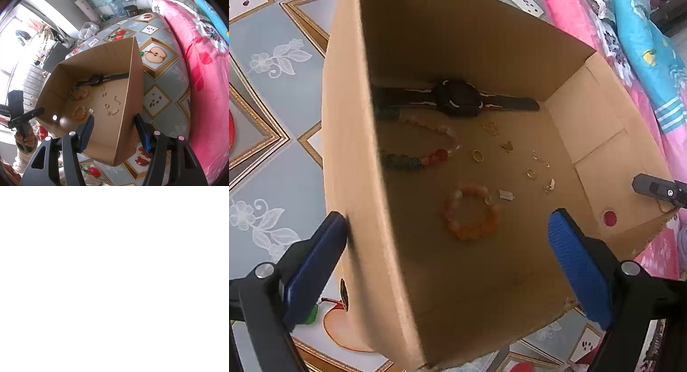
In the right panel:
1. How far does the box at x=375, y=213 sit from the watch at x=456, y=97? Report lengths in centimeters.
The direct distance between the watch at x=456, y=97 and the box at x=375, y=213 works out to 19.6 cm.
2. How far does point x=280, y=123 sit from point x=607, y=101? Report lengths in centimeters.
The direct distance between point x=607, y=101 and point x=280, y=123 works out to 34.5 cm.
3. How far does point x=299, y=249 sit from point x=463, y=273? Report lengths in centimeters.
The direct distance between point x=463, y=273 and point x=299, y=249 works out to 14.7 cm.
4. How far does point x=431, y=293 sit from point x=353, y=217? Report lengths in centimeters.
The direct distance between point x=353, y=217 and point x=431, y=293 works out to 10.8 cm.
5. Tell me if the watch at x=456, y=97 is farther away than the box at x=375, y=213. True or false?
True
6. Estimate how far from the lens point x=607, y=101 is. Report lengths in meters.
Measured from the camera, point x=607, y=101 is 0.286 m away.
